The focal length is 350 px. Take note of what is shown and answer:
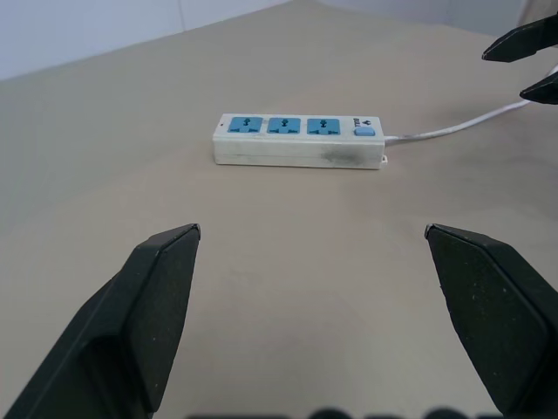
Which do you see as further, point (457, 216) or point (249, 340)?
point (457, 216)

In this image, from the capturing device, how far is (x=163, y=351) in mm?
73

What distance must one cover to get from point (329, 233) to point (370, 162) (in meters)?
0.101

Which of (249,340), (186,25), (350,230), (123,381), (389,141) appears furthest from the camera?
(186,25)

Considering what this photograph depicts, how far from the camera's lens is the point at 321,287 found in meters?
0.248

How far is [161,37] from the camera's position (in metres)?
0.700

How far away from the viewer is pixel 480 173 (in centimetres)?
34.1

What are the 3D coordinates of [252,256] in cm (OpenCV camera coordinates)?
(-2.2, 3.6, 27.2)

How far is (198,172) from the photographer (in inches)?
13.94

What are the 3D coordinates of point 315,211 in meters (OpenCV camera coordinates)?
(0.031, 0.001, 0.309)

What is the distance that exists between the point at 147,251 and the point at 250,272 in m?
0.188

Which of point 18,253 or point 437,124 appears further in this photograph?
point 437,124

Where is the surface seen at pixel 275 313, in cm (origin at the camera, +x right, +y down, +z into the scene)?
(-0.3, 7.0, 23.2)

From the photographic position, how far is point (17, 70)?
557 millimetres

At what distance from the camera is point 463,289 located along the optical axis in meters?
0.084

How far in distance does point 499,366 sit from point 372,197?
10.15 inches

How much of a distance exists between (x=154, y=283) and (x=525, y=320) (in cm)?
7.1

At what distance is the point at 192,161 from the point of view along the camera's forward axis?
370 millimetres

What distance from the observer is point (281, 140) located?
0.336 meters

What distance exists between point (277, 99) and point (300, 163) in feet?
0.524

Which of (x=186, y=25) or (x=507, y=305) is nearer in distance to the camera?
(x=507, y=305)

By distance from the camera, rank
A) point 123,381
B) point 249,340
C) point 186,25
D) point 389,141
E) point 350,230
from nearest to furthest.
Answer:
1. point 123,381
2. point 249,340
3. point 350,230
4. point 389,141
5. point 186,25

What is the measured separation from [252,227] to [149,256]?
0.223 meters
